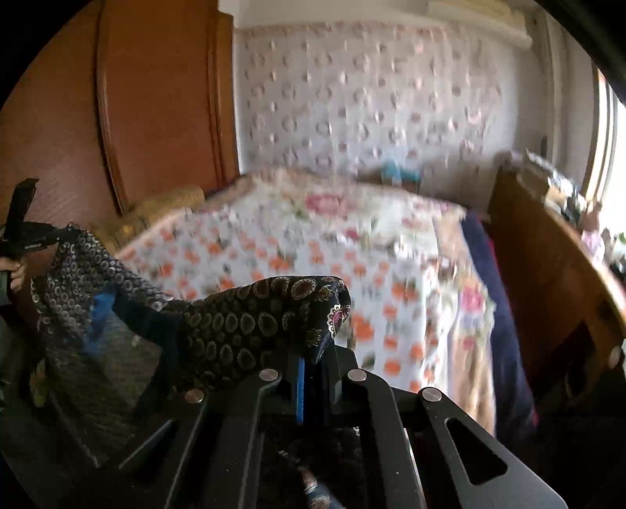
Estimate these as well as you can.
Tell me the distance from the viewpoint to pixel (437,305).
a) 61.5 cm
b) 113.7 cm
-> a
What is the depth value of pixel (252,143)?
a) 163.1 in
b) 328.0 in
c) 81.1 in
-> c
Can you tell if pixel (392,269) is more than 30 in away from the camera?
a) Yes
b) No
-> b
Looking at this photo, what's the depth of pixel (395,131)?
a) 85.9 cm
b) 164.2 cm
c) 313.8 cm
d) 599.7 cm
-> b
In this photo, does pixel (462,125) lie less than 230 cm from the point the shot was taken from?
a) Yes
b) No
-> a
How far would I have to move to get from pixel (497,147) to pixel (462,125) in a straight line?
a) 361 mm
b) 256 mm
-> a
